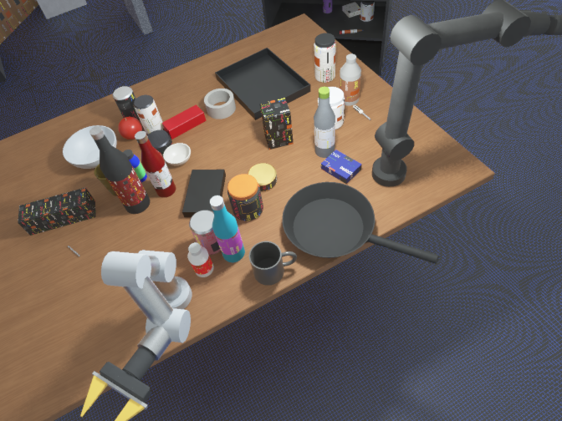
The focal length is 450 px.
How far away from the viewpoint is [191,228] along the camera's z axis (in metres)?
1.115

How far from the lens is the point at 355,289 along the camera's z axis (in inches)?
73.02

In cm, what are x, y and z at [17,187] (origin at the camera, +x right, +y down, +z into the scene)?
(-84.5, -7.3, 140.1)

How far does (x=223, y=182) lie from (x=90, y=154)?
1.591 ft

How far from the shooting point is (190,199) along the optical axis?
1276 mm

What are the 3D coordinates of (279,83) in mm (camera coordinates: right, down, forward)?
(-5, -448, 1579)

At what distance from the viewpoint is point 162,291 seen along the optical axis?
1041 mm

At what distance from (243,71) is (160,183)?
60.4 cm

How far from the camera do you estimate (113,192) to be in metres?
1.325

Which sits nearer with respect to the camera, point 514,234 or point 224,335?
point 224,335

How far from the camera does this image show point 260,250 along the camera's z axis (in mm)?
1127

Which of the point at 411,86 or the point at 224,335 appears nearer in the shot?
the point at 411,86

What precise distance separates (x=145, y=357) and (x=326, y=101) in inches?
30.43

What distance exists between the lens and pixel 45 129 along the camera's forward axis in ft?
5.100

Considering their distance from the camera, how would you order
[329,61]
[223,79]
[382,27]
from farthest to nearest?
[382,27] → [223,79] → [329,61]

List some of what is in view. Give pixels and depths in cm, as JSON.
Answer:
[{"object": "box", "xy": [341, 166], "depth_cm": 130.0}, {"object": "can", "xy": [204, 230], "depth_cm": 110.7}, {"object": "jar", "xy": [245, 197], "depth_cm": 116.2}, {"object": "pan", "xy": [336, 222], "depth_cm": 121.5}]

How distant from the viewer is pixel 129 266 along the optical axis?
0.830 metres

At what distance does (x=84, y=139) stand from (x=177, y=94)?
359mm
